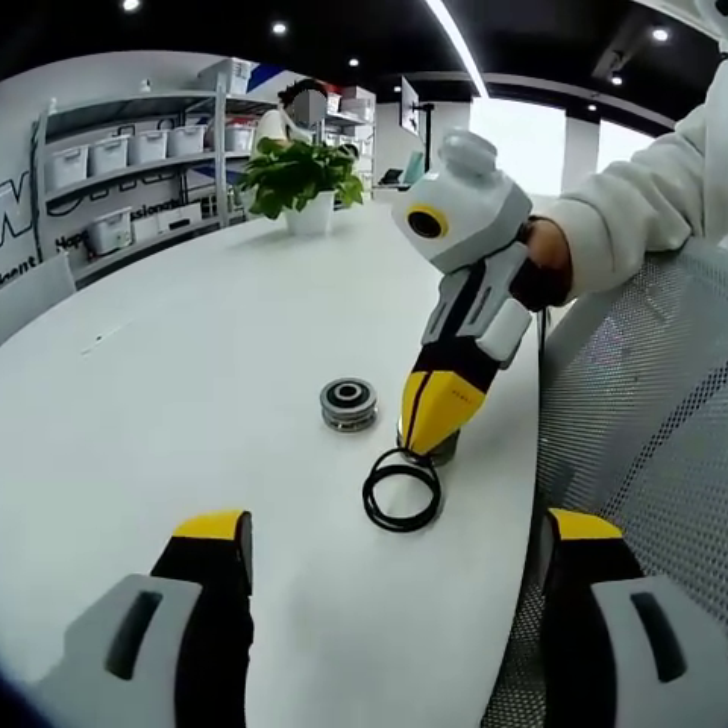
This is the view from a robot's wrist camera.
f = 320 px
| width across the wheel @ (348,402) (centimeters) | 4.0 |
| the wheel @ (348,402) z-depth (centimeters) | 22.4 |
